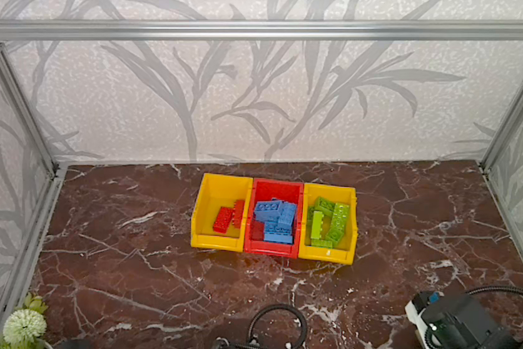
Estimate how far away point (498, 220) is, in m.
1.124
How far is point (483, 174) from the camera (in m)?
1.242
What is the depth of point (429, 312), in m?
0.585
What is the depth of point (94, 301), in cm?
97.8
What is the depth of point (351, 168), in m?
1.230
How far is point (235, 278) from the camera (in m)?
1.011
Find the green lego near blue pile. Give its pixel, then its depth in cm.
(340, 217), 109.0 cm
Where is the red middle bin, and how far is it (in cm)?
(265, 188), 107.6 cm
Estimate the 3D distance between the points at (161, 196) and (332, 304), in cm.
50.2
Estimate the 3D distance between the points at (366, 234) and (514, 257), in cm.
33.3
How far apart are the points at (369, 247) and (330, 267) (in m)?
0.110
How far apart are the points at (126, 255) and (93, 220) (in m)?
0.143
